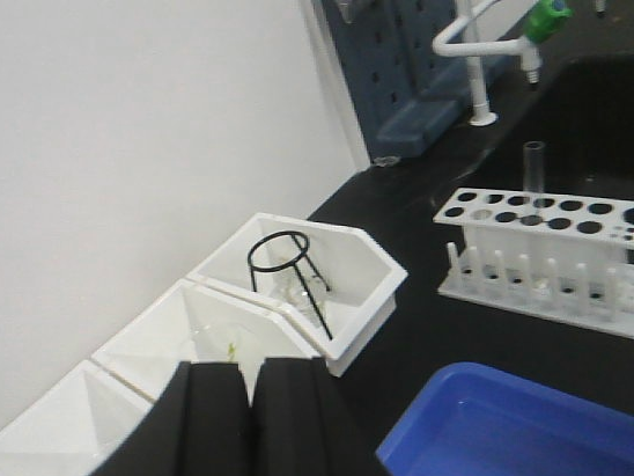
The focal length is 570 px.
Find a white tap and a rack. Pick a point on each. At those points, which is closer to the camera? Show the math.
White tap: at (472, 52), depth ~ 83.4 cm
Rack: at (536, 250), depth ~ 61.8 cm
Compare the depths: 61.8 < 83.4
Answer: rack
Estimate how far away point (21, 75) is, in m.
0.64
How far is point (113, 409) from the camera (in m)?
0.64
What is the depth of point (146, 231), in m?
0.79
